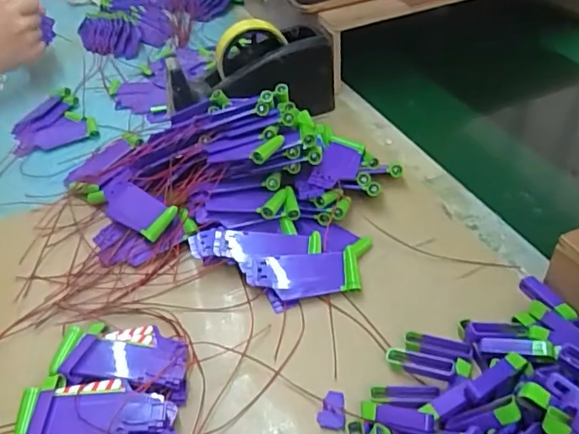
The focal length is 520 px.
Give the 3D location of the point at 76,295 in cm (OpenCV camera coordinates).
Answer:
(-18.0, 6.6, 43.7)

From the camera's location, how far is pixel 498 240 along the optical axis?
17.66 inches

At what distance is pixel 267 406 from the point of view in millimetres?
352

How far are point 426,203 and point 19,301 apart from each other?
1.216ft

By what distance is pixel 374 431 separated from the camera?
31.6cm

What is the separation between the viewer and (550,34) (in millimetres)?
755

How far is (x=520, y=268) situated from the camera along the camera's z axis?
423 mm

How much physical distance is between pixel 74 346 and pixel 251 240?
0.510ft

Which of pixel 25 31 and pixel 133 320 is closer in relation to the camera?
pixel 133 320

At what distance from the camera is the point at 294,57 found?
572 millimetres

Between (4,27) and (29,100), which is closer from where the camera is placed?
(4,27)

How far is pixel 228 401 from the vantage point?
1.163 feet

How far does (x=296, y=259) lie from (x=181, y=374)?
126 millimetres

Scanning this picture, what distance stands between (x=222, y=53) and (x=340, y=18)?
0.494ft

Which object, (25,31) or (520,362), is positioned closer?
(520,362)

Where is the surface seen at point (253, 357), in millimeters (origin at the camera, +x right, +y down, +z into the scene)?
(-26, 101, 374)

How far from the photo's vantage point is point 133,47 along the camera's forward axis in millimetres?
788

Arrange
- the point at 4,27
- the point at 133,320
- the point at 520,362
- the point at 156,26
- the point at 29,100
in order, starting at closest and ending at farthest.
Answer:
the point at 520,362, the point at 133,320, the point at 4,27, the point at 29,100, the point at 156,26

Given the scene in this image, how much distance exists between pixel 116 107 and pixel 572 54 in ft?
2.075

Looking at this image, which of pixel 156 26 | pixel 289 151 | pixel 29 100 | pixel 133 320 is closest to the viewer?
pixel 133 320

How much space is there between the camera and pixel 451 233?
458mm

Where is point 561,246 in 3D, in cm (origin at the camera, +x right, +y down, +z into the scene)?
(19.3, 2.1, 36.8)

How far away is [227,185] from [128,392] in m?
0.200
